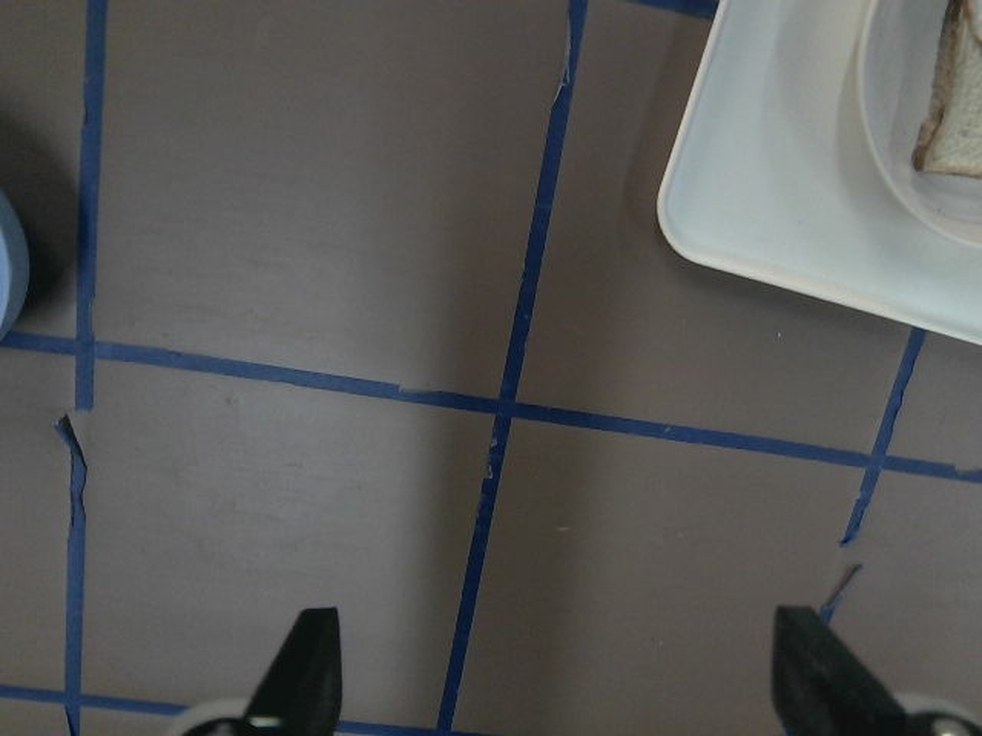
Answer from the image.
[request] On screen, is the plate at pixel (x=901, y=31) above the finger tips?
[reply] Yes
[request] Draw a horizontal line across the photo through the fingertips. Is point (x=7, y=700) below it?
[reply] Yes
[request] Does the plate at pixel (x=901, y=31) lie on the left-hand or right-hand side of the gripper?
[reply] Right
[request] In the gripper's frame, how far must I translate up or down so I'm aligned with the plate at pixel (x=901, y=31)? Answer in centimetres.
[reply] Up: 21.5 cm
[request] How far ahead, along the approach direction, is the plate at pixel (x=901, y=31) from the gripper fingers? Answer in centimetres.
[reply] 25.0 cm
